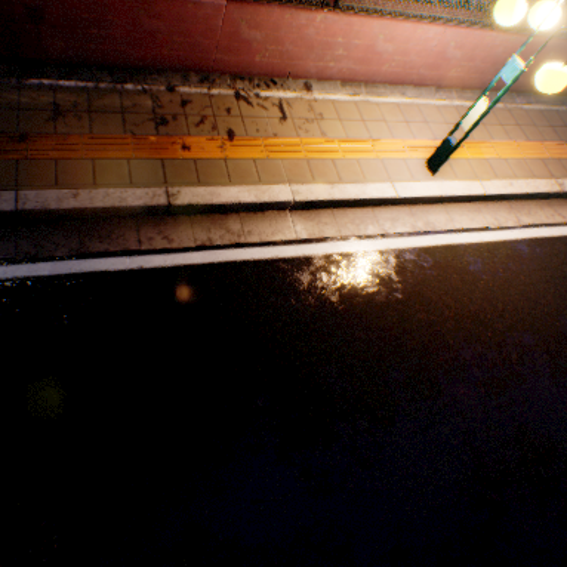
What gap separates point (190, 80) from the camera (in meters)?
5.55

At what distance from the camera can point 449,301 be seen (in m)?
5.48

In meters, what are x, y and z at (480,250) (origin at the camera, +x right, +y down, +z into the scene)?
(2.44, -0.43, 6.01)

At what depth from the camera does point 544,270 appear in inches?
244

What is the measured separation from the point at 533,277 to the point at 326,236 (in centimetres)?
276

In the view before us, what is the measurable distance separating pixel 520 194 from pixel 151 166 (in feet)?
16.1

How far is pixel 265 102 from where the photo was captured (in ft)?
19.0

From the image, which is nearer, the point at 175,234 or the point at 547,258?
the point at 175,234

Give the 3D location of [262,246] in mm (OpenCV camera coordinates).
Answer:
(-227, -409, 5051)

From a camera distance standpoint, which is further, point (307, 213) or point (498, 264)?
point (498, 264)

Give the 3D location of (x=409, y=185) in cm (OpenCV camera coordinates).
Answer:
(156, -123, 587)

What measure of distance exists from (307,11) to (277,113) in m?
1.22

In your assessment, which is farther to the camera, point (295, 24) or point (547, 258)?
point (547, 258)

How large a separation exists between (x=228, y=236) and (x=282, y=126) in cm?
170

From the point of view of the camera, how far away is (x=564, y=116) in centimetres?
779

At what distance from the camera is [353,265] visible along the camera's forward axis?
5.30 meters

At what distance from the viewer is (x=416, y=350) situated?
199 inches

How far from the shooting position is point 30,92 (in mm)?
4780

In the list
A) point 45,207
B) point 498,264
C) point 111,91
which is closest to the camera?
point 45,207

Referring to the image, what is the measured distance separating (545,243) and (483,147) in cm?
155

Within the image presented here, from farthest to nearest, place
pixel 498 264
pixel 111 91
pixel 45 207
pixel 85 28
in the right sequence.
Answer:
pixel 498 264 > pixel 111 91 > pixel 85 28 > pixel 45 207

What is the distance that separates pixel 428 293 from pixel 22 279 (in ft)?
13.6

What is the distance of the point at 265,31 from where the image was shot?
533 centimetres
